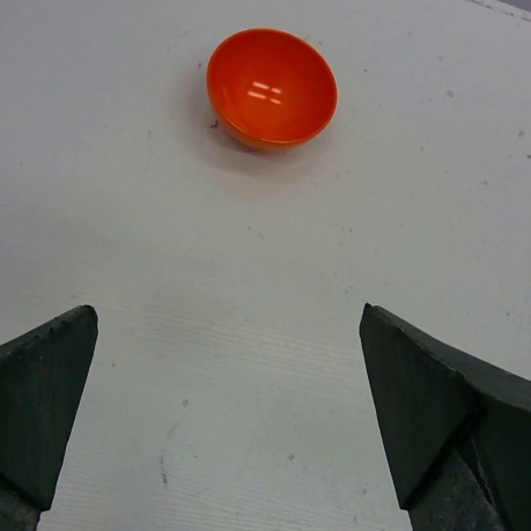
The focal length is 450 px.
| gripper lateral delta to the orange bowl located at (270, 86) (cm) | right 2.9 |
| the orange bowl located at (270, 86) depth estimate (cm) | 41.0 |
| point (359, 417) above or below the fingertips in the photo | below |
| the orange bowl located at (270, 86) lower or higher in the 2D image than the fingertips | higher |
